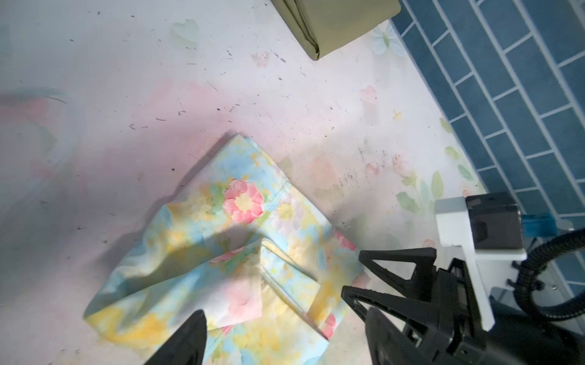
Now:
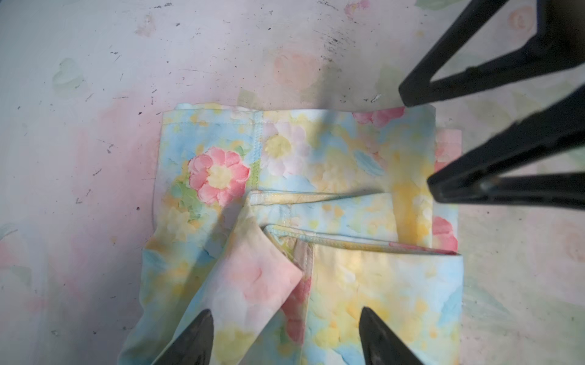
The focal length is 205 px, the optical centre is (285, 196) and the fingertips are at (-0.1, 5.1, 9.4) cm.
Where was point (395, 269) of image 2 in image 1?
[297, 327]
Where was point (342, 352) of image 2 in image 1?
[243, 354]
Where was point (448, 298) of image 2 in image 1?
[310, 358]
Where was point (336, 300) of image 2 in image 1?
[258, 323]
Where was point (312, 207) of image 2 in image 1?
[278, 261]
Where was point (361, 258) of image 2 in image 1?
[285, 310]
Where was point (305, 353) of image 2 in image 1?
[223, 341]
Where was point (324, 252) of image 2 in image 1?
[270, 292]
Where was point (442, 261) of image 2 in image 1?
[320, 339]
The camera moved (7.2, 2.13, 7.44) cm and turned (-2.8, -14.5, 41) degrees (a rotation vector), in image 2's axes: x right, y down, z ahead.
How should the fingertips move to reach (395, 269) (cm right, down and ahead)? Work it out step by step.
Match in image 1: (297, 327)
Lens distortion: small, but non-square pixels can throw off triangulation
Estimated depth ≈ 14.1 cm
Right of the camera ≈ 7.6 cm
Down from the camera ≈ 4.7 cm
From the fingertips = (right, down, depth) - fingertips = (7.6, 4.7, 14.1) - (-0.1, 5.1, 9.4) = (7.7, -0.4, 4.7) cm
Would the fingertips close on that exact spot? no
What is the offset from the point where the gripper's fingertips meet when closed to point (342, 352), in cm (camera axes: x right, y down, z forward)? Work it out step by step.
Match in image 1: (243, 354)
Lens distortion: small, but non-square pixels can throw off triangulation
Estimated depth ≈ 13.9 cm
Right of the camera ≈ 3.9 cm
Down from the camera ≈ 9.9 cm
From the fingertips = (right, down, depth) - fingertips = (3.9, 9.9, 13.9) - (-0.1, 5.1, 9.4) = (4.0, 4.8, 4.5) cm
Would the fingertips close on that exact spot? no
